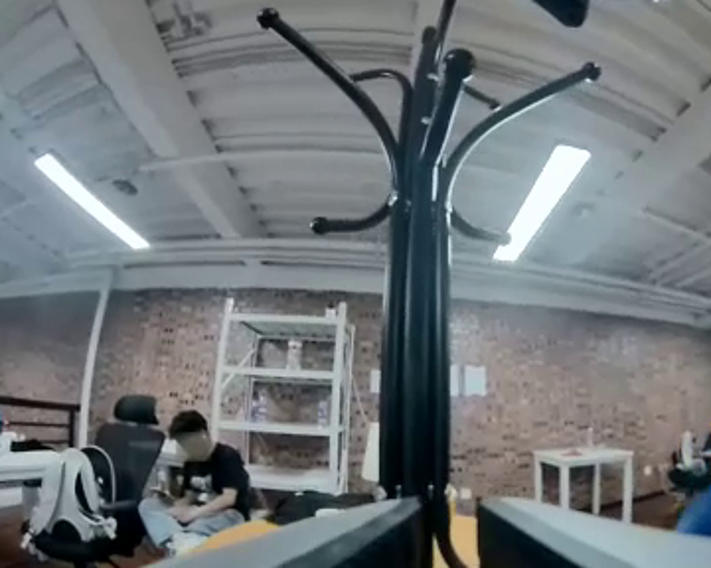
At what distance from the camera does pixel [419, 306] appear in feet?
~0.7 ft.
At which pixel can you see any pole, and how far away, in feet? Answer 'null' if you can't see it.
[421, 308], 0.7 ft
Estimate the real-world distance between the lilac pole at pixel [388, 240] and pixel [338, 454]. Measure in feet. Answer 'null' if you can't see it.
null
